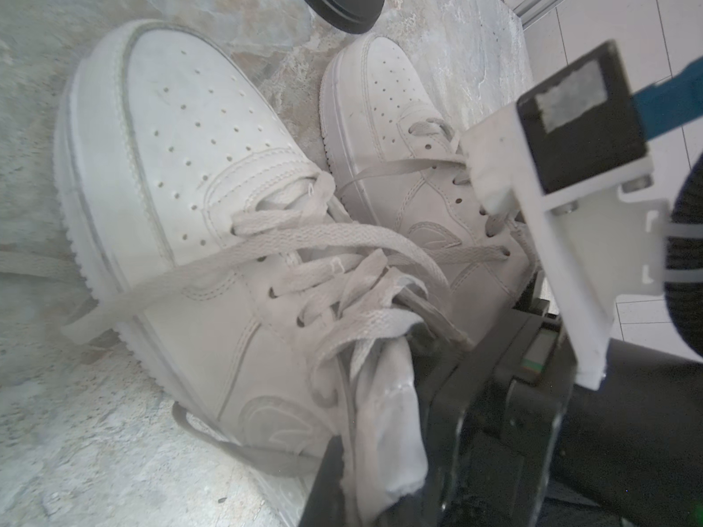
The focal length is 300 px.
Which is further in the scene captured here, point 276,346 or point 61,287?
point 61,287

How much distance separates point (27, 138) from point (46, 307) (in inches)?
2.60

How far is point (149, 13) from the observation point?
16.5cm

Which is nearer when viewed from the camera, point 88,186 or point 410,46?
point 88,186

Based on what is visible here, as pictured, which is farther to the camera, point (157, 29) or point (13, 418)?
point (157, 29)

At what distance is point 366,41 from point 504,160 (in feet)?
0.55

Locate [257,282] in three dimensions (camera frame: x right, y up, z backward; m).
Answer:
(-0.034, -0.007, -0.109)

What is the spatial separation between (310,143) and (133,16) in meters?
0.11

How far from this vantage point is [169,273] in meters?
0.10

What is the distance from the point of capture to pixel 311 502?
0.208 feet

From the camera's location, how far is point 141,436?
133mm

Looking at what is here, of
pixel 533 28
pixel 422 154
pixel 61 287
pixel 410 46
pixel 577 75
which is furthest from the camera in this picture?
pixel 533 28

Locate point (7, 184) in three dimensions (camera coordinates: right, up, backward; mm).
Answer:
(-136, 29, -122)

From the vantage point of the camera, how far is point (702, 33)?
1.454 feet

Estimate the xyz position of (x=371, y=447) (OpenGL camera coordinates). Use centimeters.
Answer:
(0.5, -4.3, -7.3)

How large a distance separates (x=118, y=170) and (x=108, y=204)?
12 millimetres

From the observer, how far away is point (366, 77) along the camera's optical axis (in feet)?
0.66

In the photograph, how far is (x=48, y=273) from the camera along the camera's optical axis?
4.92 inches

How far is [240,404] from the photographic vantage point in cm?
10.5

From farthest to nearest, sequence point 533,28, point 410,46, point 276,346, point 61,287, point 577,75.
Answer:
point 533,28 > point 410,46 > point 61,287 > point 276,346 > point 577,75

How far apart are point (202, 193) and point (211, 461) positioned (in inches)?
4.81

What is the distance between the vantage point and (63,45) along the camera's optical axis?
141 mm
